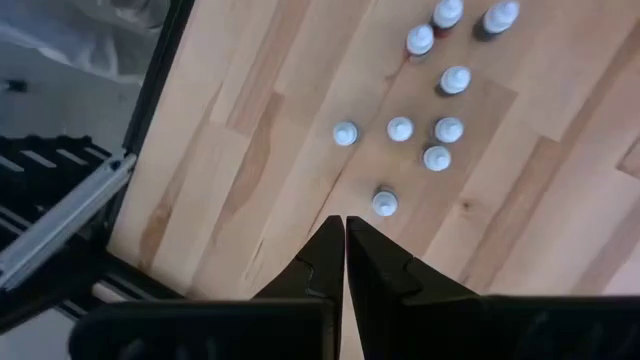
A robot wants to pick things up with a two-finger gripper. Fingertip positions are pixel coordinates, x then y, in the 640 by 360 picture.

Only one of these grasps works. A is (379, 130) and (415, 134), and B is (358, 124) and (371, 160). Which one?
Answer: A

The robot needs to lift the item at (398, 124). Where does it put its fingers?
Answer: [[391, 111], [404, 147]]

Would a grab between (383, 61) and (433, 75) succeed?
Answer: No

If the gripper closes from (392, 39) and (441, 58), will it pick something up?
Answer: Yes

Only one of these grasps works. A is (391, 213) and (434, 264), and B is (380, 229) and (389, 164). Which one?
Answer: B

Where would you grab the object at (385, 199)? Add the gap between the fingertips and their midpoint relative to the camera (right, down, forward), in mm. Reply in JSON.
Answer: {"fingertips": [[360, 199], [408, 195]], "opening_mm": 38, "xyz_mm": [54, 16, 264]}

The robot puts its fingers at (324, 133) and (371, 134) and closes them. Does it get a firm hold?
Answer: Yes

